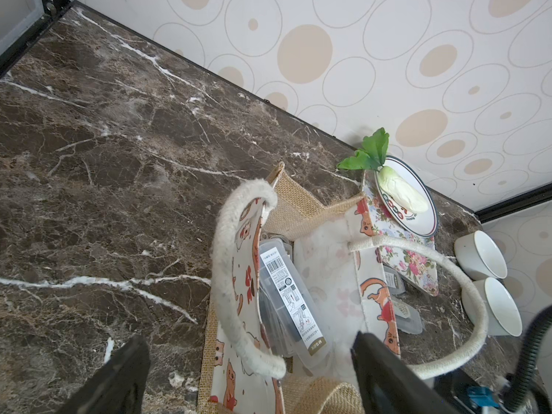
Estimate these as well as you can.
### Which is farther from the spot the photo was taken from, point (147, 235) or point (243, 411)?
Depth comparison of point (147, 235) and point (243, 411): the farther is point (147, 235).

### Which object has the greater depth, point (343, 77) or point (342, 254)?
Between point (343, 77) and point (342, 254), the more distant from the lens is point (343, 77).

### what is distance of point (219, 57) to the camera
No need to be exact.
The camera depth at point (219, 57) is 49 cm.

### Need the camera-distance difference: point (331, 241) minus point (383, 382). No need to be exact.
The additional distance from the camera to point (331, 241), beyond point (383, 382), is 25 cm.

